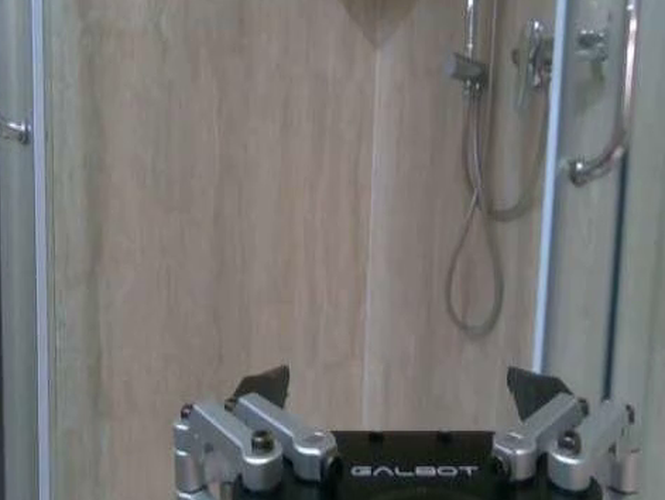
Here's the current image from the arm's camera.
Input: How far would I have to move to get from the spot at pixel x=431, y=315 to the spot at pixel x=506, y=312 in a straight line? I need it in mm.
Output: It's about 213 mm.
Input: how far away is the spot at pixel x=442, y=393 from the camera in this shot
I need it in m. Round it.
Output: The spot at pixel x=442, y=393 sits about 1.10 m away.
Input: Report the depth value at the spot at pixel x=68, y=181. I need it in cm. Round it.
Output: It's about 87 cm away.
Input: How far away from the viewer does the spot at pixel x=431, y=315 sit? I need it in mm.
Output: 1116 mm, roughly.
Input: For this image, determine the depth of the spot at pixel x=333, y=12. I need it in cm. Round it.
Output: The camera is 112 cm from the spot at pixel x=333, y=12.
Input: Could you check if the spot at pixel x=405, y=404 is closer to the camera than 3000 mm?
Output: Yes.
